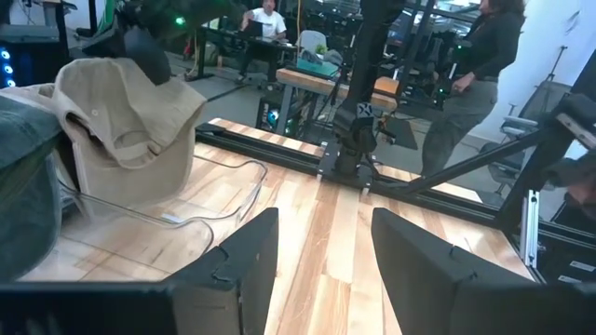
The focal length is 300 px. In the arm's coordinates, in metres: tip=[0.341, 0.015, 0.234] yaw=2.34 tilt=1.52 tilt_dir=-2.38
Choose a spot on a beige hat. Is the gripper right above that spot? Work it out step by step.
Beige hat: pixel (130, 121)
Going straight down, the gripper lands: below the image
Error right in the image: about -0.238 m
Error up in the image: about 0.321 m
Image right, in the arm's axes = (cos(yaw), sin(yaw)) = (cos(2.34), sin(2.34)) = (-0.696, 0.718)
Image up, in the arm's axes = (-sin(yaw), cos(yaw)) = (-0.718, -0.696)
Move = error right * image right + error up * image up = -0.238 * (-0.696, 0.718) + 0.321 * (-0.718, -0.696) = (-0.065, -0.394) m
Target = tip + move = (0.341, 0.015) + (-0.065, -0.394) = (0.276, -0.379) m
Distance to move = sqrt((-0.065)^2 + (-0.394)^2) = 0.399 m
Lined up (within 0.02 m)? 0.399 >= 0.02, so no
